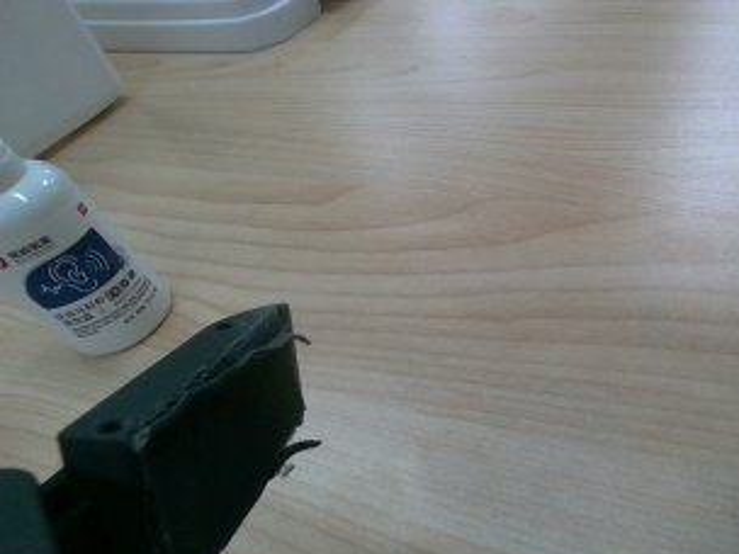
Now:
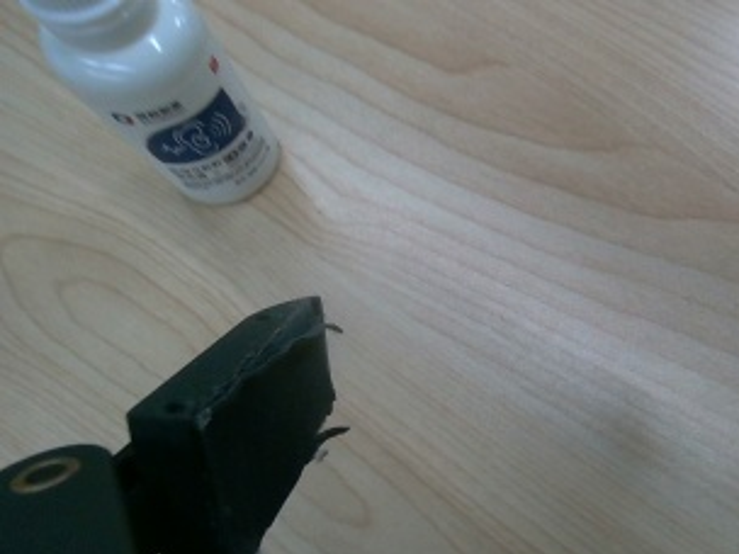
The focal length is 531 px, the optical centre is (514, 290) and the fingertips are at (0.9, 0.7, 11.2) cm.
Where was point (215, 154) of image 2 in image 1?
[95, 290]
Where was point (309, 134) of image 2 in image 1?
[199, 279]
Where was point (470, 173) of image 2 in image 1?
[343, 263]
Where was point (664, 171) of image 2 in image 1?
[512, 210]
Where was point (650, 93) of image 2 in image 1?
[487, 167]
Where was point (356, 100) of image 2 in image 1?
[239, 245]
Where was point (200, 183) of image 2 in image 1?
[88, 326]
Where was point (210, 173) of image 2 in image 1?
[95, 313]
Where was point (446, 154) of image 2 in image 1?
[321, 256]
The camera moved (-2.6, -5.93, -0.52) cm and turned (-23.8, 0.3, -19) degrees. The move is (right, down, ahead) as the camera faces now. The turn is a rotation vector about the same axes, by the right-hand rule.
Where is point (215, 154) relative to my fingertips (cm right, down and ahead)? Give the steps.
Same point in image 1: (95, 290)
Lens distortion: small
Without the rotation = (95, 290) rotated by (23.8, -0.3, 19) degrees = (91, -109)
Disparity in y = -109 - 154 = -263 px
Pixels from centre = -109 - 290 = -399 px
Depth = (focal length · move down - pixels from centre · move ahead) / disparity = (531 · (-5.93) - (-399) · (-0.52)) / (-263) = (-3148.83 - 207.48) / (-263) = -3356.31 / (-263) = 12.8 cm
Right of the camera = (x - centre x) · depth / focal length = (215 - 514) · 12.8 / 531 = -7.2 cm
Down from the camera = (y - centre y) · depth / focal length = (154 - 290) · 12.8 / 531 = -3.3 cm
Offset = (right, down, depth) - fingertips = (-7.2, -3.3, 12.8) - (0.9, 0.7, 11.2) = (-8.1, -4.0, 1.6) cm
Between the fingers? no
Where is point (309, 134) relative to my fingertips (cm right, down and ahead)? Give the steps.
Same point in image 1: (199, 279)
Lens distortion: small
Without the rotation = (199, 279) rotated by (23.8, -0.3, 19) degrees = (212, -80)
Disparity in y = -80 - 134 = -214 px
Pixels from centre = -80 - 290 = -370 px
Depth = (focal length · move down - pixels from centre · move ahead) / disparity = (531 · (-5.93) - (-370) · (-0.52)) / (-214) = (-3148.83 - 192.4) / (-214) = -3341.23 / (-214) = 15.6 cm
Right of the camera = (x - centre x) · depth / focal length = (309 - 514) · 15.6 / 531 = -6.0 cm
Down from the camera = (y - centre y) · depth / focal length = (134 - 290) · 15.6 / 531 = -4.6 cm
Offset = (right, down, depth) - fingertips = (-6.0, -4.6, 15.6) - (0.9, 0.7, 11.2) = (-6.9, -5.3, 4.4) cm
Between the fingers? no
